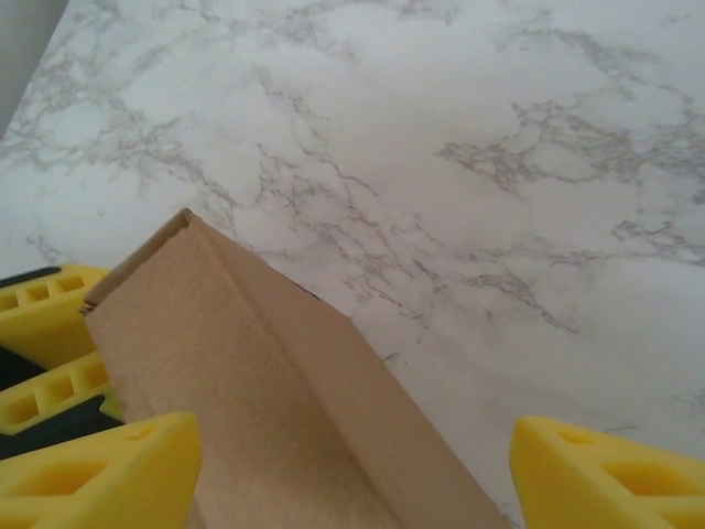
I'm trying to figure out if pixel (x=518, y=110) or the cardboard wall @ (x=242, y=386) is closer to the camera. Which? cardboard wall @ (x=242, y=386)
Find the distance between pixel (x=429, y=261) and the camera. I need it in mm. 275
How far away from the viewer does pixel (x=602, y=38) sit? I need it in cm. 26.8
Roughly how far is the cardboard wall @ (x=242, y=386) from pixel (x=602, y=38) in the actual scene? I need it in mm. 296
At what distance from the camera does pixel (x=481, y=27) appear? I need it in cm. 30.5
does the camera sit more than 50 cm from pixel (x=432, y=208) no
